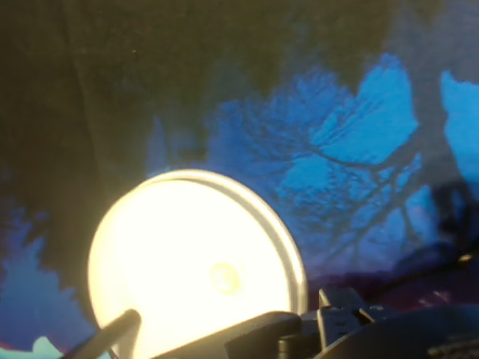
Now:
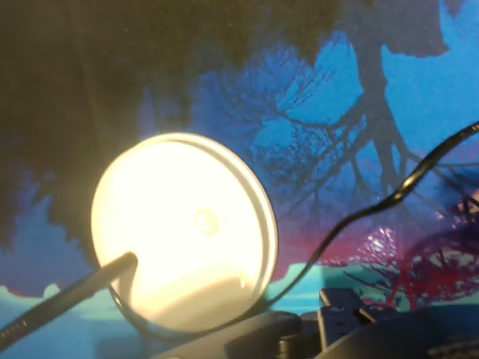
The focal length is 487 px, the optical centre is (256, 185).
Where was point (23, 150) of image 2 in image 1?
[13, 185]
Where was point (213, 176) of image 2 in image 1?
[234, 223]
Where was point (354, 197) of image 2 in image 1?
[402, 250]
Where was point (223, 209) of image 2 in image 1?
[245, 262]
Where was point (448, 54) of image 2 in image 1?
out of view
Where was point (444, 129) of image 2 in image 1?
out of view
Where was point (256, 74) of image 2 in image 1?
[286, 103]
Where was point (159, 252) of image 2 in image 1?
[167, 311]
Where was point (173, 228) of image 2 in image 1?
[185, 283]
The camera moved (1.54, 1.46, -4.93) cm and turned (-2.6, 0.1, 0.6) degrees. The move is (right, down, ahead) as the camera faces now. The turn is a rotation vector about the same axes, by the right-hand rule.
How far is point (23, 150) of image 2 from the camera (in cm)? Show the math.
In image 1: (13, 185)
Lens distortion: small
Corrected for the turn = (13, 185) rotated by (2.6, -0.1, -0.6) degrees = (12, 165)
Shift in y = 165 − 150 = 15 px
Pixels from centre = 165 − 185 = -20 px
Depth = (focal length × move down − pixels from centre × move ahead) / shift = (487 × 1.46 − (-20) × (-4.93)) / 15 = (711.02 − 98.6) / 15 = 612.42 / 15 = 40.8 cm
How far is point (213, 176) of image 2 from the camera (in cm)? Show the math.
In image 1: (234, 223)
Lens distortion: small
Corrected for the turn = (234, 223) rotated by (2.6, -0.1, -0.6) degrees = (233, 201)
Shift in y = 201 − 176 = 25 px
Pixels from centre = 201 − 185 = 16 px
Depth = (focal length × move down − pixels from centre × move ahead) / shift = (487 × 1.46 − 16 × (-4.93)) / 25 = (711.02 − (-78.88)) / 25 = 789.9 / 25 = 31.6 cm
